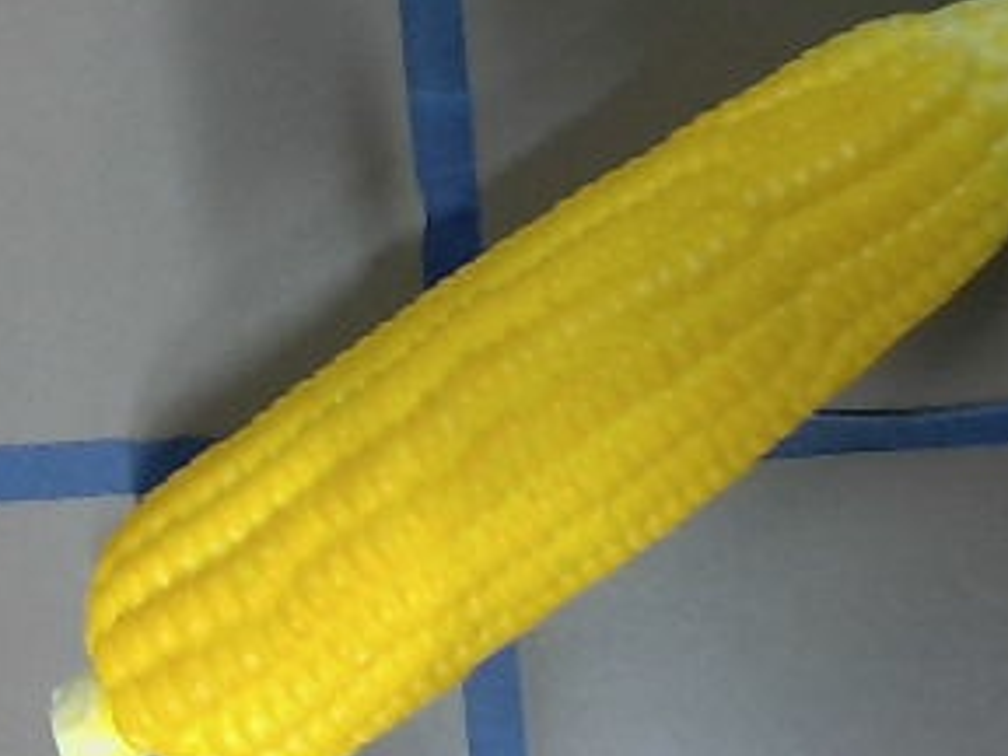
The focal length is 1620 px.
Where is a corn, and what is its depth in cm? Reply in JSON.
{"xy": [610, 365], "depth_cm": 22.2}
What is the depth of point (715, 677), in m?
0.280
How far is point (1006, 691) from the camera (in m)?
0.280
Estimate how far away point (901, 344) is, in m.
0.268
